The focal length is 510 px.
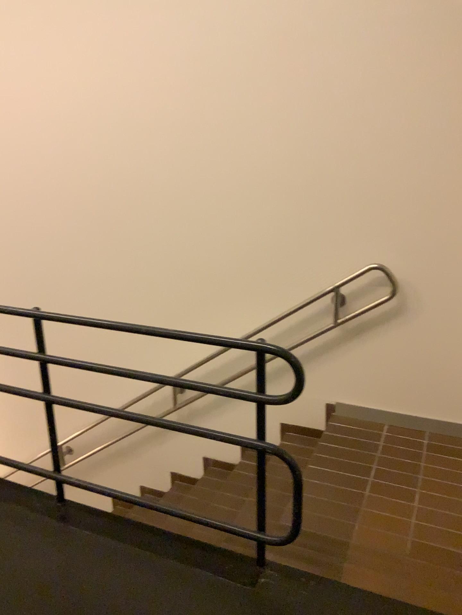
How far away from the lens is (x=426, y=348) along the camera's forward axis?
8.54ft

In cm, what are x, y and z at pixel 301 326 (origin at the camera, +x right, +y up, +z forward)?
(40, -15, 287)

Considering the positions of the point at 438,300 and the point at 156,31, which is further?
the point at 156,31

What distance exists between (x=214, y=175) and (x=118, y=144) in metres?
0.65

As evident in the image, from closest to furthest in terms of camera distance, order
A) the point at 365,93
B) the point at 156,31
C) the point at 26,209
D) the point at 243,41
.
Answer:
the point at 365,93, the point at 243,41, the point at 156,31, the point at 26,209

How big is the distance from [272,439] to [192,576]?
1.30m

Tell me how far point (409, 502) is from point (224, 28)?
2393 mm

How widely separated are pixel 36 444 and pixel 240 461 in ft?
6.05

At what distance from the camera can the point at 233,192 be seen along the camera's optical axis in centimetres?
281

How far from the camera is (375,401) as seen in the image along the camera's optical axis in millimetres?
2816

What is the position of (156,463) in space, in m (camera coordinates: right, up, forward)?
(-0.53, -1.17, 3.67)

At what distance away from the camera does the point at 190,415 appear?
3262 millimetres

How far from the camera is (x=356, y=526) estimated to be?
207 cm

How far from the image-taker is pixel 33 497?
2.30 meters

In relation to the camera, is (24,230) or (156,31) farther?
(24,230)

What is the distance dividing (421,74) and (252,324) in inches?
60.3

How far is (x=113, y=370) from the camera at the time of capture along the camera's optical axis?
1772mm

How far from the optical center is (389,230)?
2.52 m

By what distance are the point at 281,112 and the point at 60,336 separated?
2.02m

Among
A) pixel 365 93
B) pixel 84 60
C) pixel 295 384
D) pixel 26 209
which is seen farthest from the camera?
pixel 26 209

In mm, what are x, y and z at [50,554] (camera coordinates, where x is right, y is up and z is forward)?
(-684, -970, 1953)

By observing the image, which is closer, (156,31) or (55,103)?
(156,31)

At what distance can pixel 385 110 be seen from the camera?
237 centimetres
